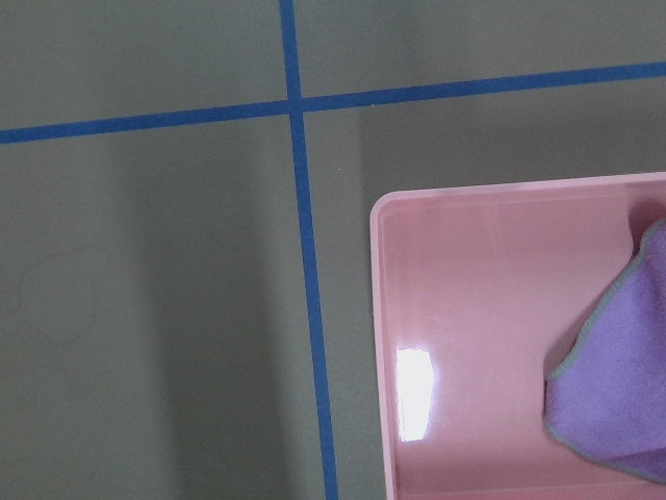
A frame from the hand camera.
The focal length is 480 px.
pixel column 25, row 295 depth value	38 cm
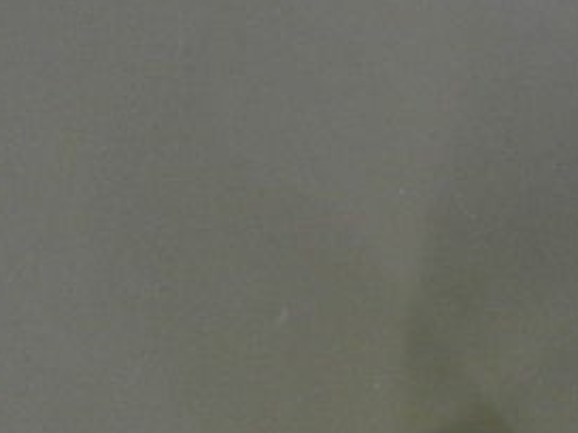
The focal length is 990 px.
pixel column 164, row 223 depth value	22 cm
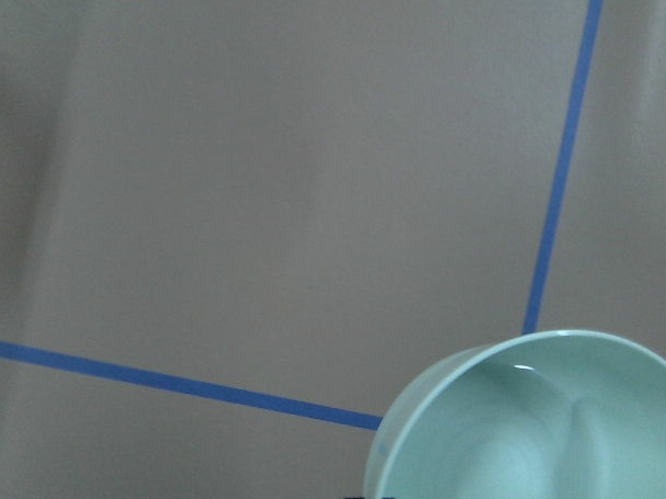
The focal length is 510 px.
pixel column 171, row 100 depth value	33 cm
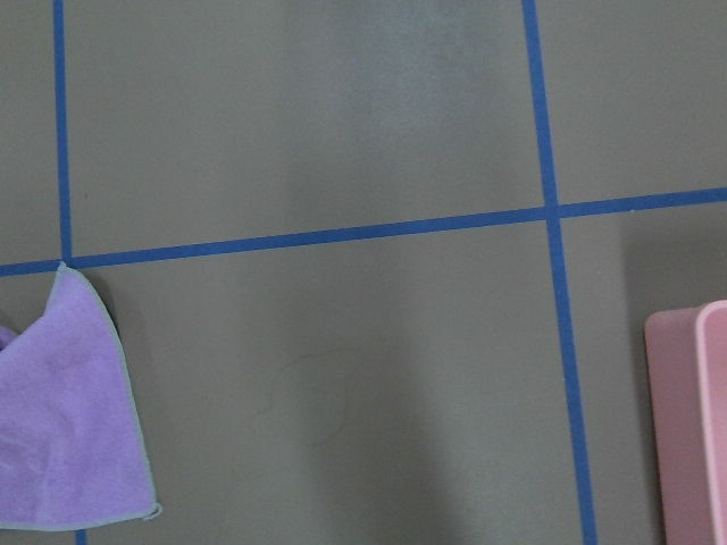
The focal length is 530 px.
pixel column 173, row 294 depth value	44 cm
